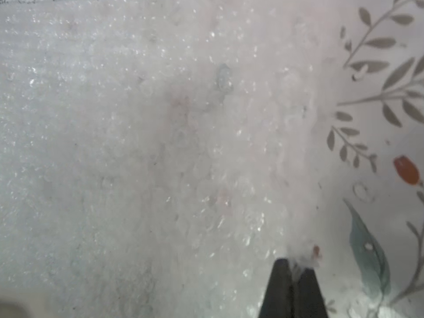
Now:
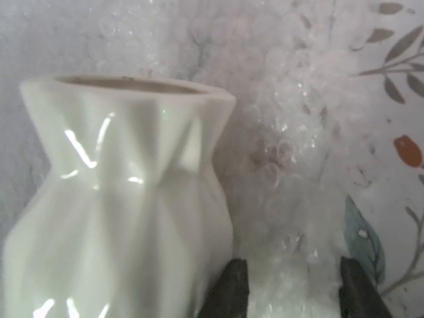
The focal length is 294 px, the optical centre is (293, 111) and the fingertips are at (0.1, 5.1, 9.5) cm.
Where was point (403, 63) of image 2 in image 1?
[398, 91]
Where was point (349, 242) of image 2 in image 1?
[357, 255]
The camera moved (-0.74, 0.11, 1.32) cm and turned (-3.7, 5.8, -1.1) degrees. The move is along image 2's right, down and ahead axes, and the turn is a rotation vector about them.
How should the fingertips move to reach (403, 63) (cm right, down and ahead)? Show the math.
In image 1: (398, 91)
Lens distortion: small
Corrected for the turn = (398, 91) rotated by (3.7, -5.8, 1.1) degrees = (367, 74)
Parallax in x = 367 − 403 = -36 px
Pixels from centre = 367 − 293 = 74 px
Depth = (focal length × move right − pixels from centre × move ahead) ÷ parallax = (294 × (-0.74) − 74 × 1.32) ÷ (-36) = (-217.56 − 97.68) ÷ (-36) = -315.24 ÷ (-36) = 8.8 cm
Right of the camera = (x − centre x) × depth ÷ focal length = (403 − 293) × 8.8 ÷ 294 = 3.3 cm
Down from the camera = (y − centre y) × depth ÷ focal length = (63 − 111) × 8.8 ÷ 294 = -1.4 cm
From the fingertips = (right, down, depth) − fingertips = (3.3, -1.4, 8.8) − (0.1, 5.1, 9.5) = (3.2, -6.5, -0.7) cm
Between the fingers? no
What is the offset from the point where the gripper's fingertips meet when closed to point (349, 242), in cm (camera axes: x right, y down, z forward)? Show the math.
In image 1: (357, 255)
Lens distortion: small
Corrected for the turn = (357, 255) rotated by (3.7, -5.8, 1.1) degrees = (323, 231)
Parallax in x = 323 − 349 = -26 px
Pixels from centre = 323 − 293 = 30 px
Depth = (focal length × move right − pixels from centre × move ahead) ÷ parallax = (294 × (-0.74) − 30 × 1.32) ÷ (-26) = (-217.56 − 39.6) ÷ (-26) = -257.16 ÷ (-26) = 9.9 cm
Right of the camera ≈ 1.9 cm
Down from the camera ≈ 4.2 cm
From the fingertips = (right, down, depth) − fingertips = (1.9, 4.2, 9.9) − (0.1, 5.1, 9.5) = (1.8, -0.9, 0.4) cm
Between the fingers? maybe
